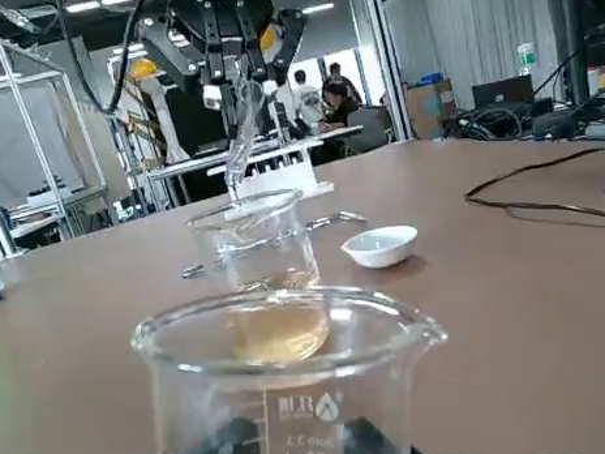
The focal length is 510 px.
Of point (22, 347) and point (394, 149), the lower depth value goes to point (22, 347).
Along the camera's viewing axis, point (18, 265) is 116 cm out.
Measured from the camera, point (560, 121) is 97 cm away.
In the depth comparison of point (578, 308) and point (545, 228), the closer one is point (578, 308).
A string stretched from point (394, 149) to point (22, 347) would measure 108 cm.
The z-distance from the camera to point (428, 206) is 63 cm.
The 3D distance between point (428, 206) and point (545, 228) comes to 21 cm.
